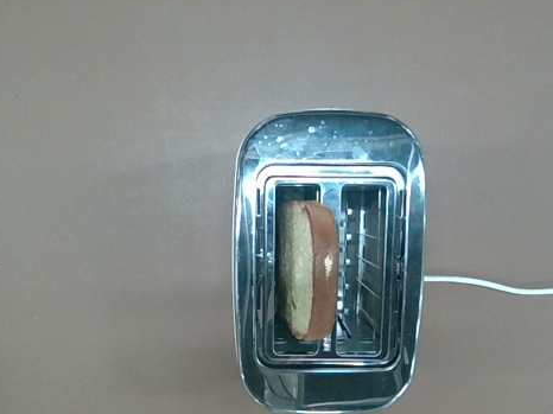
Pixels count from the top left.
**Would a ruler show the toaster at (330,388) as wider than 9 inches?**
nope

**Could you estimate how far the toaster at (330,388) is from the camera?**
15.0 inches

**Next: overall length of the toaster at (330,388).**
9.6 inches

